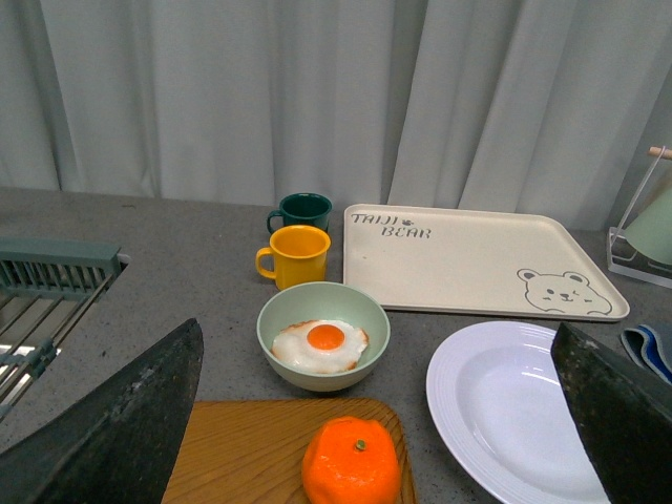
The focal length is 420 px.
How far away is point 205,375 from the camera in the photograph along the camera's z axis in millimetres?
429

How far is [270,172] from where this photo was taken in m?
0.72

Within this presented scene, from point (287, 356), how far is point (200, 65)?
1.529ft

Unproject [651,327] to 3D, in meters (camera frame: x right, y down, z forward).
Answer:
(0.377, 0.082, 0.495)

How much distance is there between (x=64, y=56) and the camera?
0.62 m

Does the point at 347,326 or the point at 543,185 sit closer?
the point at 347,326

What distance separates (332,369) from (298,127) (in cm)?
41.7

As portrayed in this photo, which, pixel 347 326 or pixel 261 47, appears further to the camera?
pixel 261 47

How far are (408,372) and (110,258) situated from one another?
43.7 cm

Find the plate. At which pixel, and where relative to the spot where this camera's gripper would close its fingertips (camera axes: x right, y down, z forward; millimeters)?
[504,421], offset (152, 138, 297)

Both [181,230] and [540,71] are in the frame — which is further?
[181,230]

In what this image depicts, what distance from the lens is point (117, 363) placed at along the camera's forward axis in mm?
438

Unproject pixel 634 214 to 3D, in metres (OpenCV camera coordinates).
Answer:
(0.482, -0.070, 0.667)

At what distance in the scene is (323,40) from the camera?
0.60 m

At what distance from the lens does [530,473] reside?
13.99 inches

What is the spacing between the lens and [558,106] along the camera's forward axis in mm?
634

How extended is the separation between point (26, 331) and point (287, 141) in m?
0.46

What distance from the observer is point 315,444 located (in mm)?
308
